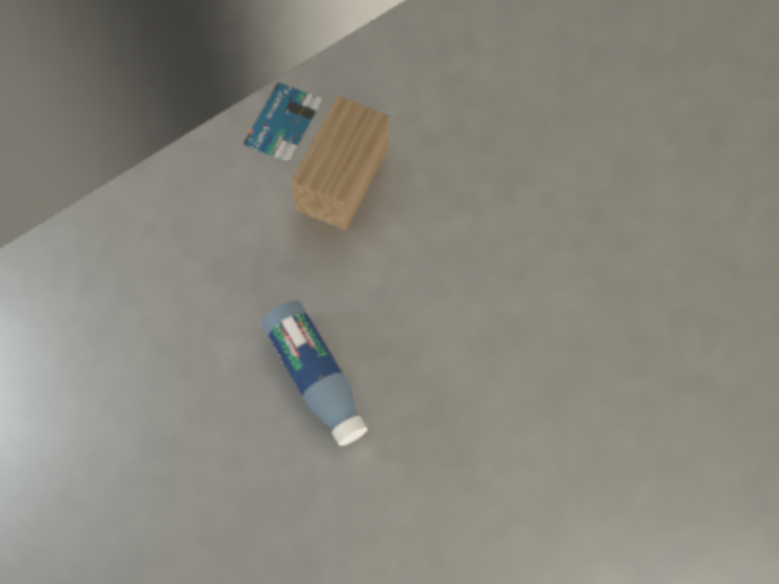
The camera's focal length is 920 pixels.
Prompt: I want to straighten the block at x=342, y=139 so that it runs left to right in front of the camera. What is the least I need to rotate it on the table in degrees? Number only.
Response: 66

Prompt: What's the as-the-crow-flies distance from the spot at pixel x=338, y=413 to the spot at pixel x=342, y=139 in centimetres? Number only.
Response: 27.5

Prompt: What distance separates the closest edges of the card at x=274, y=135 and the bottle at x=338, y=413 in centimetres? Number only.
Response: 17.3

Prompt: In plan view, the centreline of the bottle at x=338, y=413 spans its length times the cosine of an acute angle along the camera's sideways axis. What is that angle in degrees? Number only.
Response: 60

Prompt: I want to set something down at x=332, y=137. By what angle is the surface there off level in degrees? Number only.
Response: 0

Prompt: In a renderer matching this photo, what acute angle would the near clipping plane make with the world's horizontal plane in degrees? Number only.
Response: 23

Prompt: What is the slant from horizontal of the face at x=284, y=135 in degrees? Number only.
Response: 0

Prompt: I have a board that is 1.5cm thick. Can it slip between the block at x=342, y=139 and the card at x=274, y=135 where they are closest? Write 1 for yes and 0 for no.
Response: 1

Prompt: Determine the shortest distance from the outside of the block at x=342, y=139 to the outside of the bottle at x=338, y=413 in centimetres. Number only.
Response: 9.9

